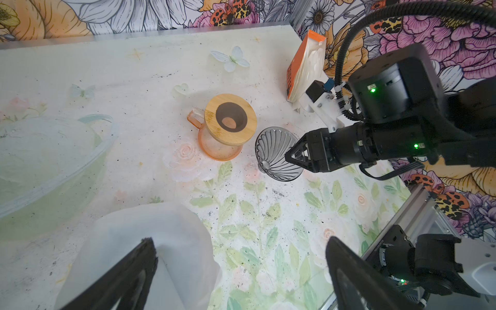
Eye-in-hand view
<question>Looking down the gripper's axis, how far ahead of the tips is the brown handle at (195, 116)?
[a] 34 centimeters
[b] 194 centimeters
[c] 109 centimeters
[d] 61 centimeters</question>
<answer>[a] 34 centimeters</answer>
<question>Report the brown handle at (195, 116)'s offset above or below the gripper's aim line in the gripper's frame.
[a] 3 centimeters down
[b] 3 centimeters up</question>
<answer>[a] 3 centimeters down</answer>
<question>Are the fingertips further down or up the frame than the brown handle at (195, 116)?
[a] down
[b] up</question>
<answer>[a] down</answer>
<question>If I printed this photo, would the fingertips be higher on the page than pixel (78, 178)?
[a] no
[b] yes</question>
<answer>[a] no</answer>
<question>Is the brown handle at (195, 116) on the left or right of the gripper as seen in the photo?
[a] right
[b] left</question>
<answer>[b] left</answer>
